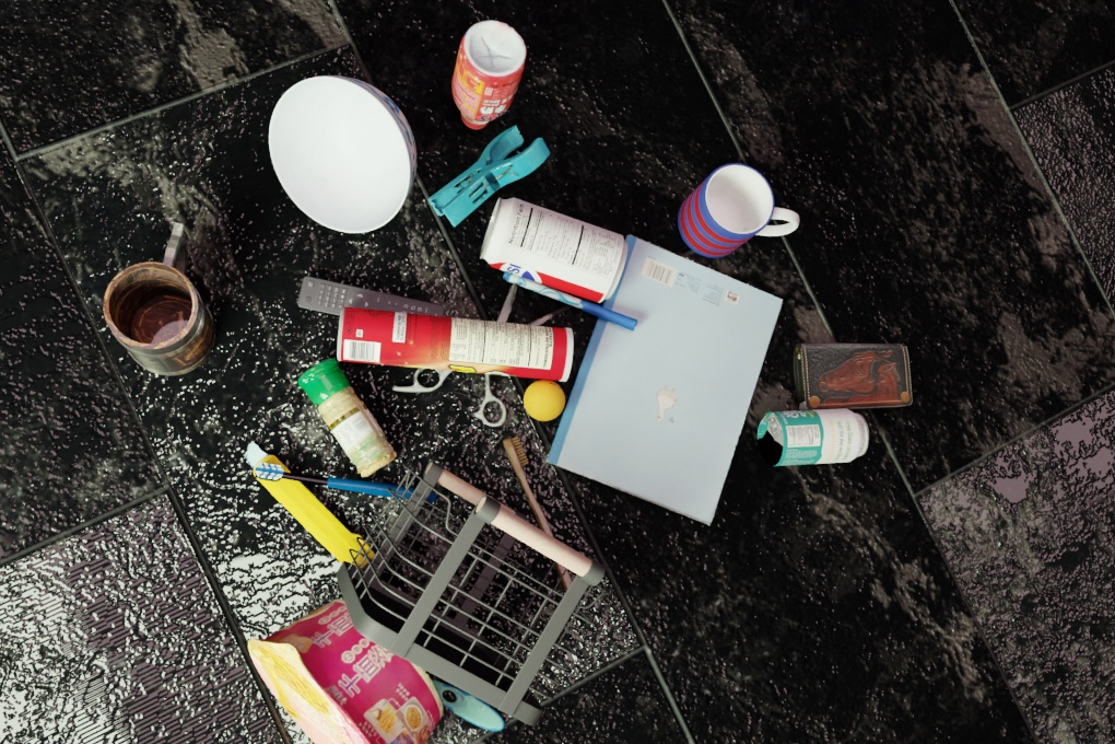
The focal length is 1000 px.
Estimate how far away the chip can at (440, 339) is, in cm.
94.1
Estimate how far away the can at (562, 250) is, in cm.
97.9
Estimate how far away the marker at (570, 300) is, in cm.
99.9
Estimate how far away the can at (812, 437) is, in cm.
101.5
